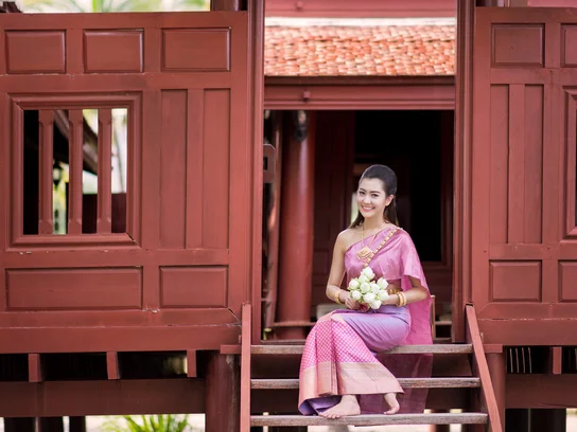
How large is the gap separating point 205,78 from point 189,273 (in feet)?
4.17

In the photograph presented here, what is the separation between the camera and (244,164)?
6138 mm

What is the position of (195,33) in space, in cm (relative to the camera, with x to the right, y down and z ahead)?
(-61, -119, 620)

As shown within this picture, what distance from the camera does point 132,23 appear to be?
619 centimetres

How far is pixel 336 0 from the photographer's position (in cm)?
1165

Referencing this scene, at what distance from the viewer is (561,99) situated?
6.18m

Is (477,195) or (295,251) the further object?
(295,251)

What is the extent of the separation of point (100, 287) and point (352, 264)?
5.47 feet

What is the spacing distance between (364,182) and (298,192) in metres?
4.52

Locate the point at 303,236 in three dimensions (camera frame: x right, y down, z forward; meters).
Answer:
(0.17, 0.23, 10.35)

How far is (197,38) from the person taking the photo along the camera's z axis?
6198 millimetres

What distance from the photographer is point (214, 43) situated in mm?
6186

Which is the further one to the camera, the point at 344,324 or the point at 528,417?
the point at 528,417

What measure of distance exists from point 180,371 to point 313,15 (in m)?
6.37

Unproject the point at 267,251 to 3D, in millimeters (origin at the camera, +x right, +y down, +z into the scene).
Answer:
(-240, 412, 11017)

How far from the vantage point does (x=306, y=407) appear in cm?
537

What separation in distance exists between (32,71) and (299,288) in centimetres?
477

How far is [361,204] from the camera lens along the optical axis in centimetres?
583

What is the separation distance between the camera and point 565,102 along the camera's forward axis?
20.3ft

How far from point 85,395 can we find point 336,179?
21.1 feet

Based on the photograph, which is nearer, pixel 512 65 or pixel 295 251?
pixel 512 65
